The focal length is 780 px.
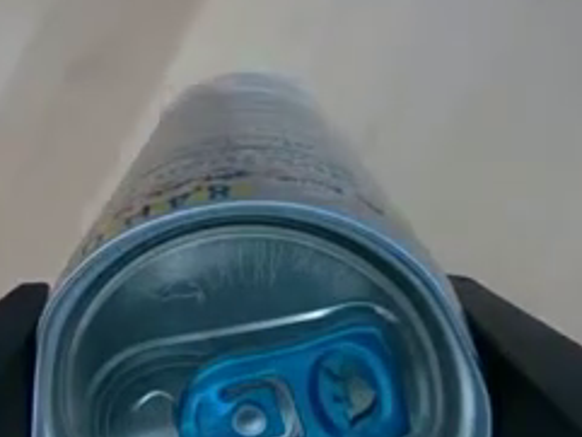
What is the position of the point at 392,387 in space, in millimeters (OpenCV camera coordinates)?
(10, 18, 87)

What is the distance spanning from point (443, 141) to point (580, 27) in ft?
0.191

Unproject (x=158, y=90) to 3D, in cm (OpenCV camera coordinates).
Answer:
(-4.7, -4.6, 27.4)

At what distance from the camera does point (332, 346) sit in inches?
3.53

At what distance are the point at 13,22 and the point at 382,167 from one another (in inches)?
5.57

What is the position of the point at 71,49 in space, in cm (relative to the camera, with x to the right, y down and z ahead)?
(-7.9, -6.1, 27.2)

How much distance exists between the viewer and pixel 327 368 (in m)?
0.090

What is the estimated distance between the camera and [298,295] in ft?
0.295

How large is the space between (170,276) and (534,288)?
0.215m

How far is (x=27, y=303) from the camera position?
95mm

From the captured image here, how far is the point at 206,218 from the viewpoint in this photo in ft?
0.280

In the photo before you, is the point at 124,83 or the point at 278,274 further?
the point at 124,83

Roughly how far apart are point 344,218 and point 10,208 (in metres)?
0.214

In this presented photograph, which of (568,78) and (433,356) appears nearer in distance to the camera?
(433,356)

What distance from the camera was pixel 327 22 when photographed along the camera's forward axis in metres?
0.277

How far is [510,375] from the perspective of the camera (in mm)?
82

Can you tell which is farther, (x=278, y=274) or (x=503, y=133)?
(x=503, y=133)

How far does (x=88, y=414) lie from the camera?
87mm

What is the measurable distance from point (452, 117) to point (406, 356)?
0.202 metres

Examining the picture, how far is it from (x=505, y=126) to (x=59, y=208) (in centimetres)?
15.6

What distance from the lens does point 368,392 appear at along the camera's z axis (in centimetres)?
9.0
